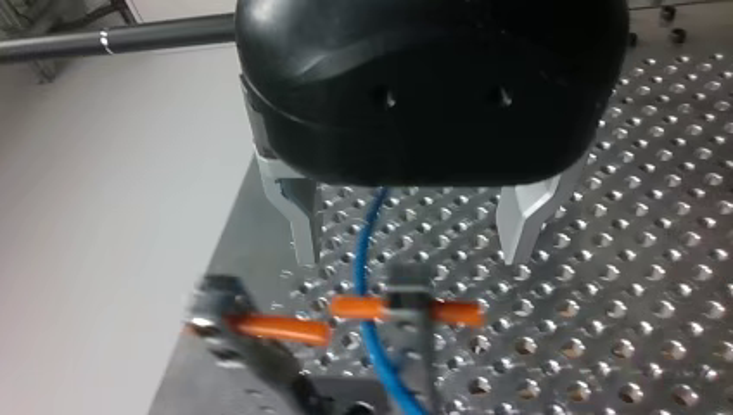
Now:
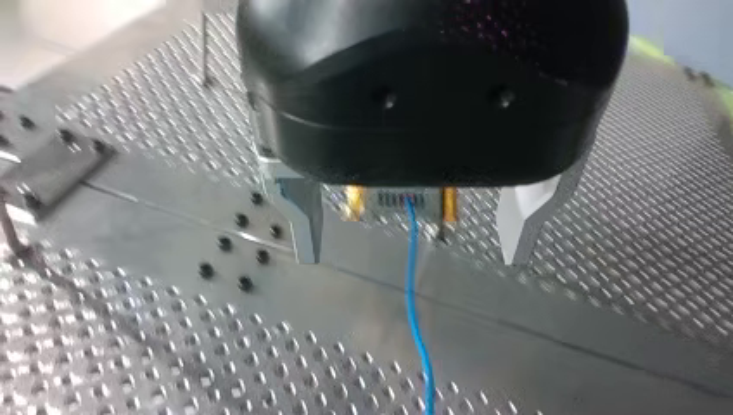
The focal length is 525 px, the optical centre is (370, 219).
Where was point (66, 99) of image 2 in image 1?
out of view
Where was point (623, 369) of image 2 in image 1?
out of view
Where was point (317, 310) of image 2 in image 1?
out of view
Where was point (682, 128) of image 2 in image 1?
out of view
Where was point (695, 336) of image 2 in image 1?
out of view
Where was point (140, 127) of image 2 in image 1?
out of view
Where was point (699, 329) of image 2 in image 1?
out of view
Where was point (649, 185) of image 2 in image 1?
out of view
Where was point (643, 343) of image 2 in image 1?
out of view
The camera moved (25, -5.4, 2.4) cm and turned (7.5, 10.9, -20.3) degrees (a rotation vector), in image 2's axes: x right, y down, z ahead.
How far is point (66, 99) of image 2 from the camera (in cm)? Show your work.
Same point in image 1: out of view, so can't triangulate
Depth by eye ≈ 50.2 cm
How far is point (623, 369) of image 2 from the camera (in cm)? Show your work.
Same point in image 1: out of view, so can't triangulate
Depth by eye ≈ 39.3 cm
